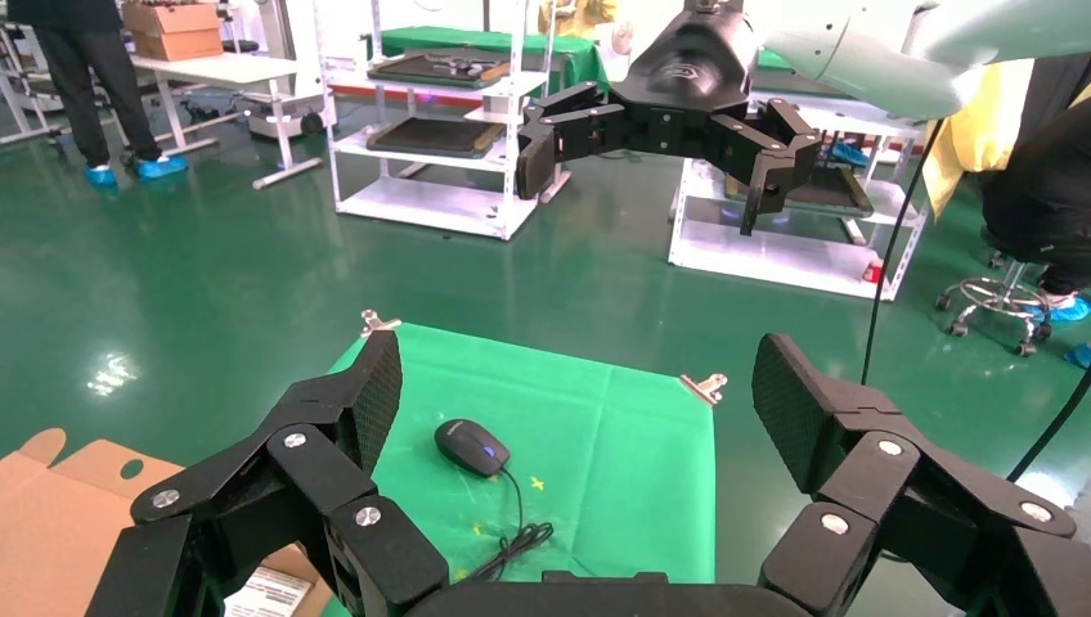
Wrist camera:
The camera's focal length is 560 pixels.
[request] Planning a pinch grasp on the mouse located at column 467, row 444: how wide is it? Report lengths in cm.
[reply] 5.4 cm
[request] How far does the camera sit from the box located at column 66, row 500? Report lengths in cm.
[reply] 63.7 cm
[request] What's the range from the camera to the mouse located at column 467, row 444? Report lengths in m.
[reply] 0.707 m
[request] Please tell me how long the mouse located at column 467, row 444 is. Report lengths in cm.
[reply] 9.9 cm
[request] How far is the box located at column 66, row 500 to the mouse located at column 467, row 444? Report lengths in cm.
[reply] 46.0 cm
